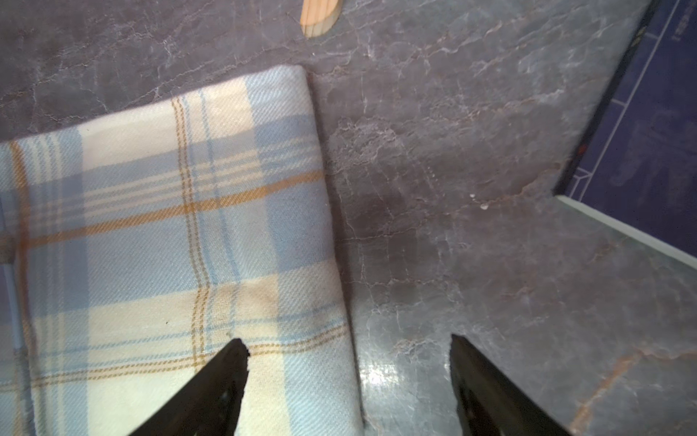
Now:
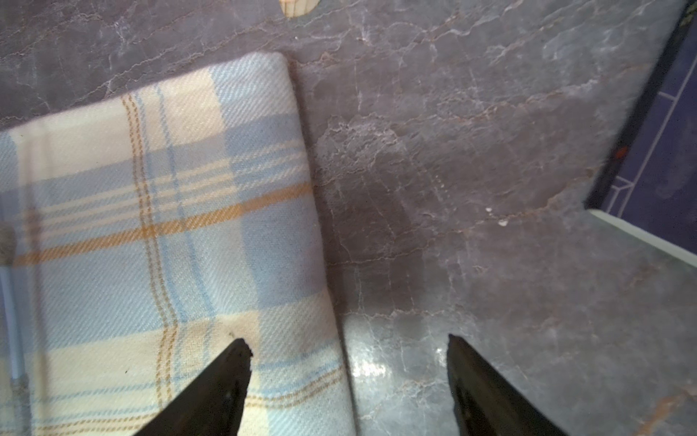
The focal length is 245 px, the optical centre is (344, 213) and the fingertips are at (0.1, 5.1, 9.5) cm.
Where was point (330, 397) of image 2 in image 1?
[336, 347]
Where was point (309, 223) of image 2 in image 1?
[321, 202]
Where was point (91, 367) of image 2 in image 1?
[136, 320]
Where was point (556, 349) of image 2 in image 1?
[529, 314]
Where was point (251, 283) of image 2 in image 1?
[272, 252]
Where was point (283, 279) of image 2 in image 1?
[299, 247]
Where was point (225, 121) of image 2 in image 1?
[254, 119]
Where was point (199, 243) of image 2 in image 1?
[230, 219]
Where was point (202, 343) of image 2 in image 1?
[230, 302]
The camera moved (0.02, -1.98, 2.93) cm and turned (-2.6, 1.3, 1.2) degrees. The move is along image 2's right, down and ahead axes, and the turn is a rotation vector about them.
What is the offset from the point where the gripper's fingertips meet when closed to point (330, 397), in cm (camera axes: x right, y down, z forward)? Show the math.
Same point in image 1: (336, 347)
Lens distortion: small
With the camera's turn undone = (336, 347) rotated by (2.6, -1.3, -1.2) degrees = (333, 333)
Disparity in y = 333 − 397 = -64 px
Pixels from centre = 333 − 213 = 120 px
Depth = (focal length × move down − pixels from centre × move ahead) ÷ disparity = (245 × (-1.98) − 120 × 2.93) ÷ (-64) = (-485.1 − 351.6) ÷ (-64) = -836.7 ÷ (-64) = 13.1 cm
Right of the camera ≈ -0.8 cm
Down from the camera ≈ 9.2 cm
From the fingertips = (right, down, depth) − fingertips = (-0.8, 9.2, 13.1) − (0.1, 5.1, 9.5) = (-0.9, 4.1, 3.6) cm
Between the fingers? no
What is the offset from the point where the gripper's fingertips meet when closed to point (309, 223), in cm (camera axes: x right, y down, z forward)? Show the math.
Same point in image 1: (321, 202)
Lens distortion: small, but non-square pixels can throw off triangulation
Depth by eye ≈ 14.9 cm
Right of the camera = (x − centre x) × depth ÷ focal length = (309 − 344) × 14.9 ÷ 245 = -2.1 cm
Down from the camera = (y − centre y) × depth ÷ focal length = (223 − 213) × 14.9 ÷ 245 = 0.6 cm
From the fingertips = (right, down, depth) − fingertips = (-2.1, 0.6, 14.9) − (0.1, 5.1, 9.5) = (-2.2, -4.5, 5.4) cm
Between the fingers? no
